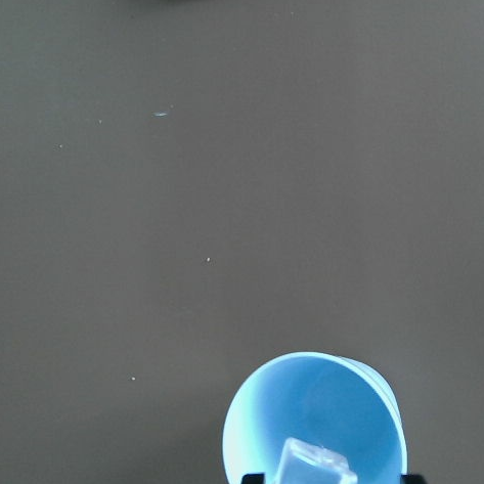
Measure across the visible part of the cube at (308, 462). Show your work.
Actual span ≈ 2.3 cm
Opposite edges: (279, 462), (347, 462)
Span in the image = 347 - 279 = 68 px
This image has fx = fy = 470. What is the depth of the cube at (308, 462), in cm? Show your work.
Distance = focal length · actual span / span in the image = 470 · 2.3 / 68 = 15.9 cm
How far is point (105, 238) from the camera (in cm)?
33.2
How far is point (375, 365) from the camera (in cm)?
26.7
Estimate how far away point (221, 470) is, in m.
0.283
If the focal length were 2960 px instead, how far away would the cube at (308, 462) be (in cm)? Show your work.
Distance = focal length · actual span / span in the image = 2960 · 2.3 / 68 = 100.1 cm
